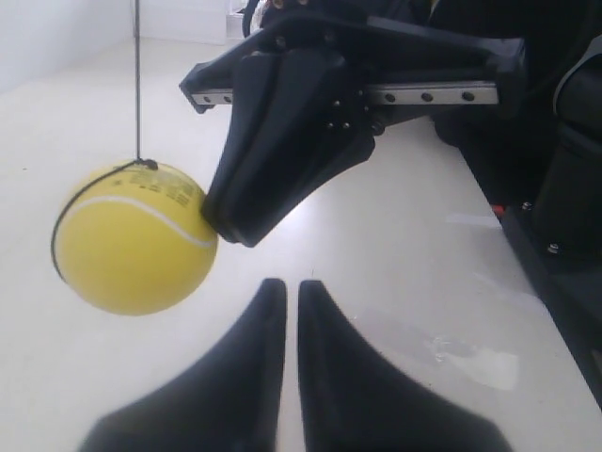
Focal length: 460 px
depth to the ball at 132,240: 13.3cm
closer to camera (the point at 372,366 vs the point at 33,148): The point at 372,366
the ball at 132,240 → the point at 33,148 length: 52.3cm
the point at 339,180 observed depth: 55.4cm
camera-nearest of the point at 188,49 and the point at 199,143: The point at 199,143
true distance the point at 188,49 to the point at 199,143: 52.2cm
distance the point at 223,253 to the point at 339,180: 19.4cm
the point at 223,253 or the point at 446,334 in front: The point at 446,334
